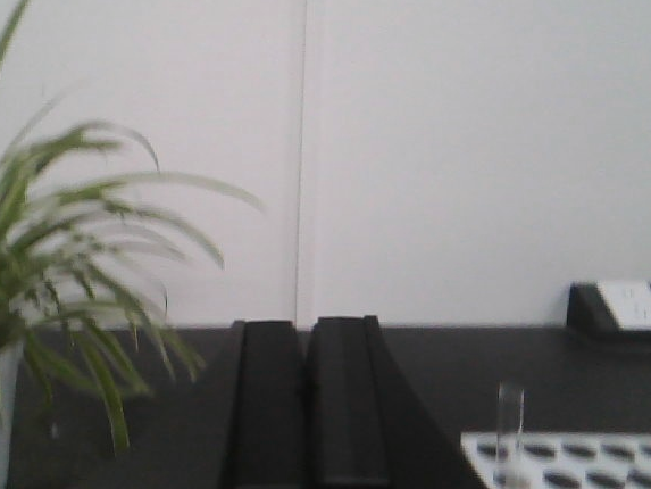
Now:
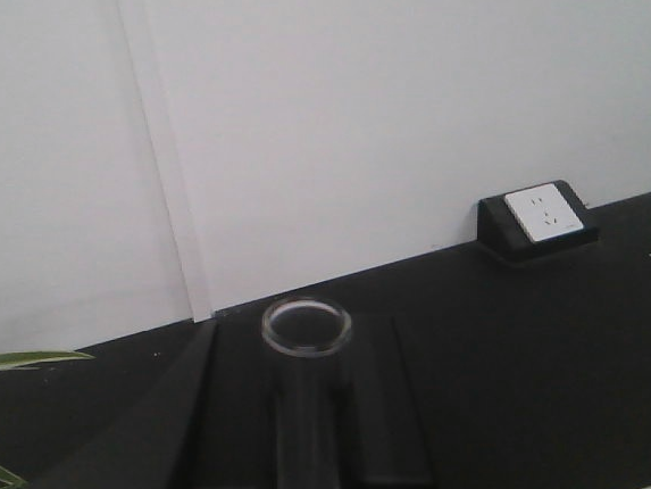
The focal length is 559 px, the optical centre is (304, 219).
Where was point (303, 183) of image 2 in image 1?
[413, 227]
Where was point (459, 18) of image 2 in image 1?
[570, 118]
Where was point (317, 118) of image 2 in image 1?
[435, 174]
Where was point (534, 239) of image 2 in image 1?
[623, 327]
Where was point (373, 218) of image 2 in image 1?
[469, 275]
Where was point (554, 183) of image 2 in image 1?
[647, 281]
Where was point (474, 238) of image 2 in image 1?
[563, 320]
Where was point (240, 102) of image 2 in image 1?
[376, 146]
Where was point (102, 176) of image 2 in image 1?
[258, 180]
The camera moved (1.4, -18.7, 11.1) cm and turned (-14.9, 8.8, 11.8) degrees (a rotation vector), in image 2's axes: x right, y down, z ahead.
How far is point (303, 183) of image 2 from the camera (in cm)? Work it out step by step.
Same point in image 1: (413, 227)
Lens distortion: small
Without the rotation = (413, 227) rotated by (14.9, -8.8, -11.8) degrees = (312, 66)
Disparity in y = 66 - 183 = -117 px
Pixels from centre = 66 - 219 = -153 px
Depth = (focal length * move down - pixels from centre * move ahead) / disparity = (559 * (-18.7) - (-153) * 11.1) / (-117) = (-10453.3 - (-1698.3)) / (-117) = -8755 / (-117) = 74.8 cm
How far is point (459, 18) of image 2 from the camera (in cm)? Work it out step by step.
Same point in image 1: (570, 118)
Lens distortion: small
Without the rotation = (570, 118) rotated by (14.9, -8.8, -11.8) degrees = (449, -79)
Disparity in y = -79 - 18 = -97 px
Pixels from centre = -79 - 219 = -298 px
Depth = (focal length * move down - pixels from centre * move ahead) / disparity = (559 * (-18.7) - (-298) * 11.1) / (-97) = (-10453.3 - (-3307.8)) / (-97) = -7145.5 / (-97) = 73.7 cm
